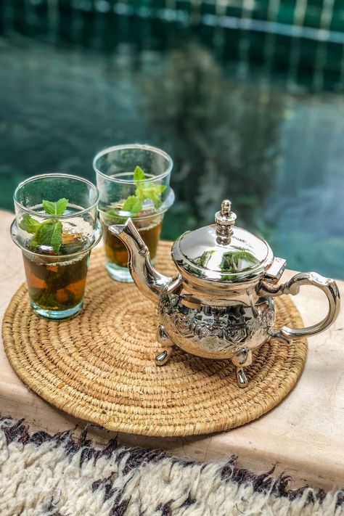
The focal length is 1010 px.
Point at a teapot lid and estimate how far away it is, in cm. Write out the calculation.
Location: (222, 250)
Opposite edges: (172, 247), (272, 253)
Span in the image = sqrt((272 - 172)^2 + (253 - 247)^2) = 100 px
Physical span: about 7.1 cm
Distance from the camera = focal length * physical span / span in the image = 1010 * 7.1 / 100 = 71.7 cm
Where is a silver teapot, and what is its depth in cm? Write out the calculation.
Location: (220, 292)
Opposite edges: (109, 228), (331, 322)
Span in the image = sqrt((331 - 109)^2 + (322 - 228)^2) = 241 px
Physical span: about 17.4 cm
Distance from the camera = focal length * physical span / span in the image = 1010 * 17.4 / 241 = 72.9 cm
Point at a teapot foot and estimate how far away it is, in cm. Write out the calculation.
Location: (240, 365)
Opposite edges: (241, 387), (244, 347)
Span in the image = sqrt((244 - 241)^2 + (387 - 347)^2) = 40 px
Physical span: about 2.9 cm
Distance from the camera = focal length * physical span / span in the image = 1010 * 2.9 / 40 = 73.2 cm
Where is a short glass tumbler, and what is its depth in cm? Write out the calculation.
Location: (56, 240)
Opposite edges: (56, 173), (56, 318)
Span in the image = 318 - 173 = 145 px
Physical span: about 11.2 cm
Distance from the camera = focal length * physical span / span in the image = 1010 * 11.2 / 145 = 78.0 cm
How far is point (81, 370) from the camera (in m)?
0.75
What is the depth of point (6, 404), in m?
0.75
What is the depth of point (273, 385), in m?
0.75
